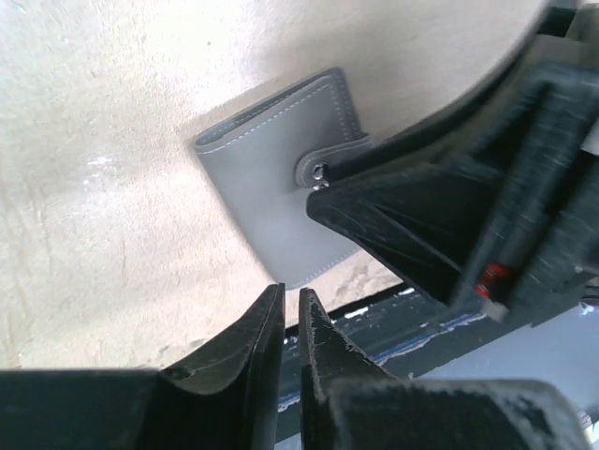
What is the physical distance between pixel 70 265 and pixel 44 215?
0.096 ft

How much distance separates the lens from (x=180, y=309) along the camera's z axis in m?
0.237

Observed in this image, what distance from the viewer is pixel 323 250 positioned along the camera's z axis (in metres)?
0.241

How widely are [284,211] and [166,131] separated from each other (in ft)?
0.232

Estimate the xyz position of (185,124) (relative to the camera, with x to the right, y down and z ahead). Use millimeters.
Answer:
(-52, -46, 185)

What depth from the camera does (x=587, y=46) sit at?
10.1 cm

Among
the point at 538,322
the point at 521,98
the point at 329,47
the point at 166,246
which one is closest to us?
the point at 521,98

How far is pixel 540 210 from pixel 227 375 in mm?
106

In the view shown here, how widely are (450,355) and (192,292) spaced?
255 mm

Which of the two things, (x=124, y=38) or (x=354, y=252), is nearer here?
(x=124, y=38)

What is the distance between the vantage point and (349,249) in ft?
0.822

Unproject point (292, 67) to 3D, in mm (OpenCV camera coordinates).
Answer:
(-3, -74, 190)

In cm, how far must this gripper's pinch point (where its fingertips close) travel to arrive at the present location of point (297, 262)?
9.0

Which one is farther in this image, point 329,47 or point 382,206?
point 329,47

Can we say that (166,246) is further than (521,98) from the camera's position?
Yes

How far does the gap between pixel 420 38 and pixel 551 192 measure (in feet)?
0.410

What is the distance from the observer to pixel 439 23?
0.675 ft

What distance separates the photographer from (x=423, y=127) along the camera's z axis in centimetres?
16.7

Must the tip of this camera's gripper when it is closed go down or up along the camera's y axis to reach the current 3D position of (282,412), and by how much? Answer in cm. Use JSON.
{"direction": "down", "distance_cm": 12.0}

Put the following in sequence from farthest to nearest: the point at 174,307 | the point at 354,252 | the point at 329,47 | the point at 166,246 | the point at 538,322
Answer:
the point at 538,322 → the point at 354,252 → the point at 174,307 → the point at 166,246 → the point at 329,47

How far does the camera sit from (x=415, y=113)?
8.99 inches

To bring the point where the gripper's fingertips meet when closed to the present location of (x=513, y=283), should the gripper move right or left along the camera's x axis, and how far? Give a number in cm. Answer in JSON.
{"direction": "right", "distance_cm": 8.0}

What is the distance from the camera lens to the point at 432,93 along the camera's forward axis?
0.225 metres

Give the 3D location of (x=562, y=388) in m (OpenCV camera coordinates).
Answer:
(0.358, 0.222, 0.528)

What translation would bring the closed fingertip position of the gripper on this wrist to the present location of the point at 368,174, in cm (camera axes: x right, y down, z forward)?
(3.1, -4.6, 1.6)

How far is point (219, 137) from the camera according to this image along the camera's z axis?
0.633ft

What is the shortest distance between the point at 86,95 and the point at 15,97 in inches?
0.96
